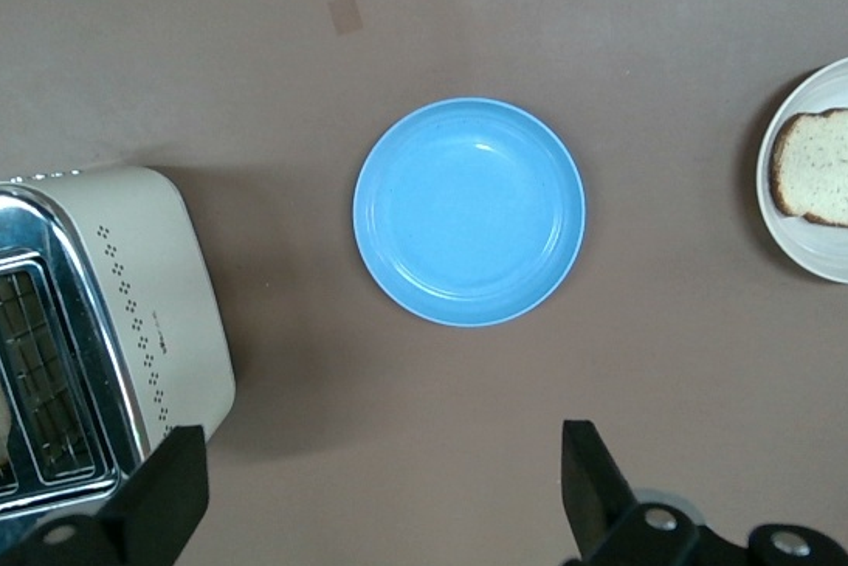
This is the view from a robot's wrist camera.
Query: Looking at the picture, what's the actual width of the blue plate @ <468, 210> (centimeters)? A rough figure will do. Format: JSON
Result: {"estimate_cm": 20}
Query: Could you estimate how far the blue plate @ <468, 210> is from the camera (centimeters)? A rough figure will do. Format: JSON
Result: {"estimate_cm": 53}
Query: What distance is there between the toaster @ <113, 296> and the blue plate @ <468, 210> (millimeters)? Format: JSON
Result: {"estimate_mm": 286}
